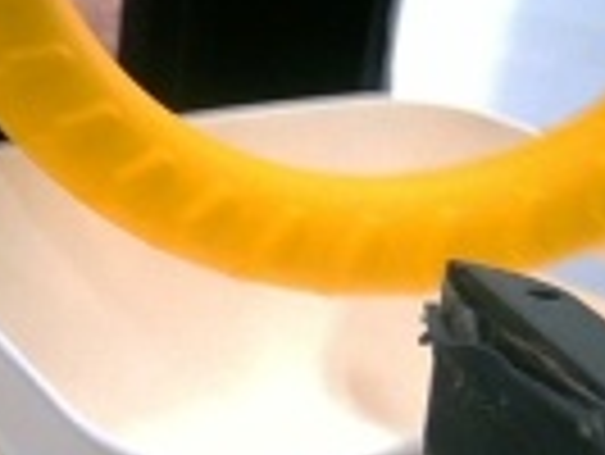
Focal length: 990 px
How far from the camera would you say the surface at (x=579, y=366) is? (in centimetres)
8.8 cm.
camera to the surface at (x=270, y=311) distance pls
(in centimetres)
43.3 cm.
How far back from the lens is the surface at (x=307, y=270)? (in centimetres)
28.4 cm.
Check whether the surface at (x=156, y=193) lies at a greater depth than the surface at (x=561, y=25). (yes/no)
No.
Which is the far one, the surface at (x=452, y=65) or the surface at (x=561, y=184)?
The surface at (x=452, y=65).
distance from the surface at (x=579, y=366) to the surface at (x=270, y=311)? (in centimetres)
34.7 cm.
